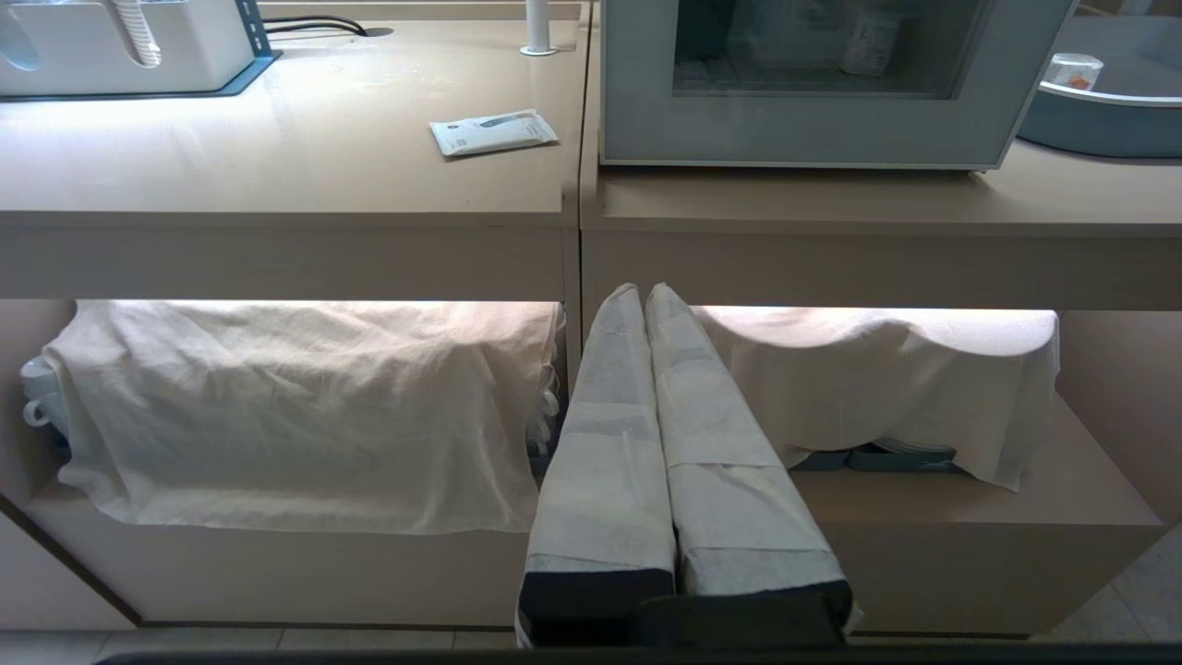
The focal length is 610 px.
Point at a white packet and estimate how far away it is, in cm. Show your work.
Position in the image: (511, 130)
Edge pixels: (437, 140), (549, 125)
Span in pixels = sqrt((549 - 437)^2 + (140 - 125)^2) = 113 px
Real span: about 11.9 cm
Distance from the camera = focal length * real span / span in pixels = 610 * 11.9 / 113 = 64.2 cm
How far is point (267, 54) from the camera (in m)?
0.86
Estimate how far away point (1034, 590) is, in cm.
98.5
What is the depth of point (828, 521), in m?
0.86
